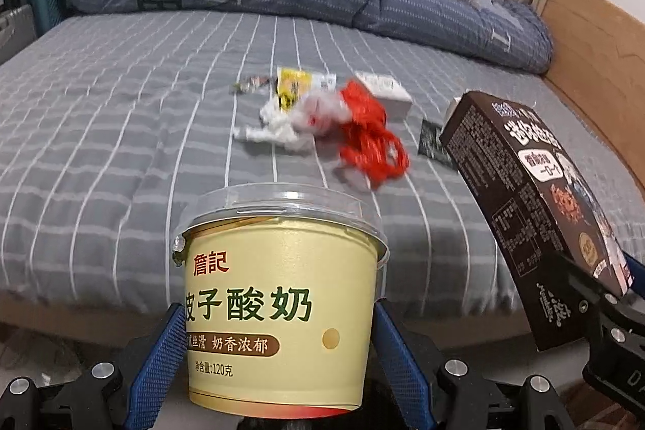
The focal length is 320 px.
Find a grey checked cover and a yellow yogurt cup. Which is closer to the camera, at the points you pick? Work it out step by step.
Grey checked cover: pixel (55, 185), depth ≈ 26.6 cm
Yellow yogurt cup: pixel (282, 263), depth ≈ 8.7 cm
Compare the depths: 8.7 < 26.6
Closer to the camera: yellow yogurt cup
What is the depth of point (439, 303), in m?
0.275
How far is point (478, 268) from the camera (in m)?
0.276
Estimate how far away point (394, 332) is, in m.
0.087
